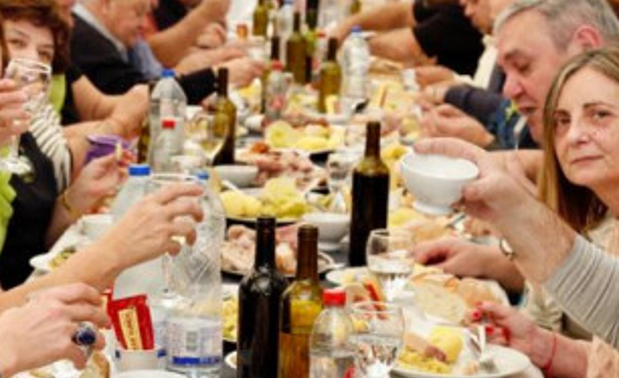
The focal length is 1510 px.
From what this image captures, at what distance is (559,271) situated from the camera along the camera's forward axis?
3047 millimetres

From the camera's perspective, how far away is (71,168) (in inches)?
190

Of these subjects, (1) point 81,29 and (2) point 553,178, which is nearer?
(2) point 553,178

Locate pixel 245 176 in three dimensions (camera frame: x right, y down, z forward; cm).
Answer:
(-20, -4, 478)

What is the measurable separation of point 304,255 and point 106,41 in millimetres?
4070

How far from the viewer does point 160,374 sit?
266 cm

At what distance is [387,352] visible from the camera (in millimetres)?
2477

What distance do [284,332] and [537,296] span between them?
1.50 m

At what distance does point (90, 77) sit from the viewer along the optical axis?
6329 mm

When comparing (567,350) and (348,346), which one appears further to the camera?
(567,350)

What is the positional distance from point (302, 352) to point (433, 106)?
3.53 meters

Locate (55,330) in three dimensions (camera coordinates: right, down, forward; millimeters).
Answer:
(-352, 196, 2064)

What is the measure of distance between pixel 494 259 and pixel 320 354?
4.74 feet

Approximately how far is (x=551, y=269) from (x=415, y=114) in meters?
3.08

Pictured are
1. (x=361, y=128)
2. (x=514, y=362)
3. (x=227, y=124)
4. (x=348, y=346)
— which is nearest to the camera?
(x=348, y=346)

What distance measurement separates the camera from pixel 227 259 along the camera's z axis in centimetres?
357

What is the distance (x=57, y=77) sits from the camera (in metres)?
5.31

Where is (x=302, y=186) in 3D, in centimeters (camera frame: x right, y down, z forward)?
(-2, -1, 475)

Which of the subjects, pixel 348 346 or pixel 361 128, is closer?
pixel 348 346

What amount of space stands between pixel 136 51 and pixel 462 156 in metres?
3.60

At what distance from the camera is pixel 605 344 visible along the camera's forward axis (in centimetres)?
325

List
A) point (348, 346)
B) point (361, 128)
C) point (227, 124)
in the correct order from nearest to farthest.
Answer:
1. point (348, 346)
2. point (227, 124)
3. point (361, 128)

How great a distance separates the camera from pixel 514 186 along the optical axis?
3021 millimetres
